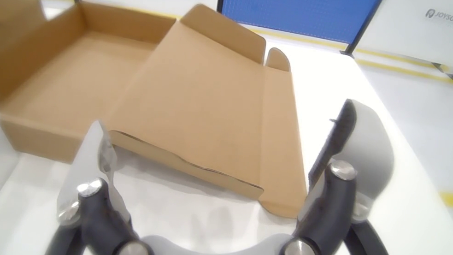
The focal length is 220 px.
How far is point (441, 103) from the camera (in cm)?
210.6
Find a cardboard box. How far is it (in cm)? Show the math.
Pixel: (194, 100)
Edges: (2, 51), (297, 124)
Apparent size = sqrt((297 - 2)^2 + (124 - 51)^2) = 304 px
Real size ≈ 48.0 cm
Depth = focal length * real size / apparent size = 220 * 48.0 / 304 = 34.7 cm
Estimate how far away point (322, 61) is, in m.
0.558
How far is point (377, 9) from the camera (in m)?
2.157
